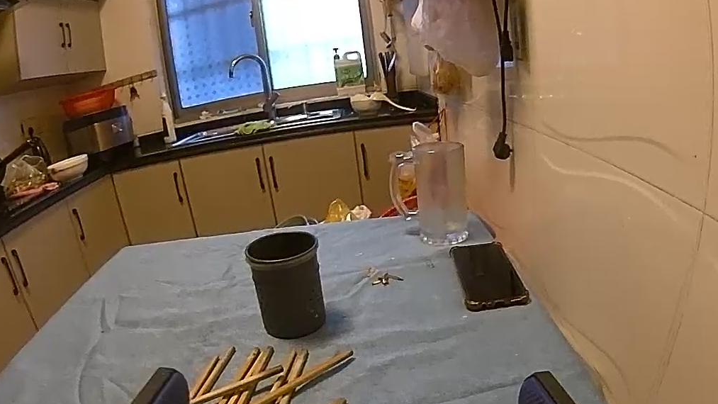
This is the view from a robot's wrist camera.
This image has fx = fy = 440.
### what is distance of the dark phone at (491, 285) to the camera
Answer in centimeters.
The z-distance from the camera to the dark phone at (491, 285) is 52.4 cm.

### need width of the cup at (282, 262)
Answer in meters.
From the image, the width of the cup at (282, 262) is estimated at 0.071 m.

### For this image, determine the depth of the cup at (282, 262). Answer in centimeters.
The distance from the camera to the cup at (282, 262) is 44.4 cm.

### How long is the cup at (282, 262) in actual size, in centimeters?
The maximum extent of the cup at (282, 262) is roughly 12.5 cm.

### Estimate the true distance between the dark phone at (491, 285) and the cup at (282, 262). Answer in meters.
The distance of the dark phone at (491, 285) from the cup at (282, 262) is about 0.259 m.

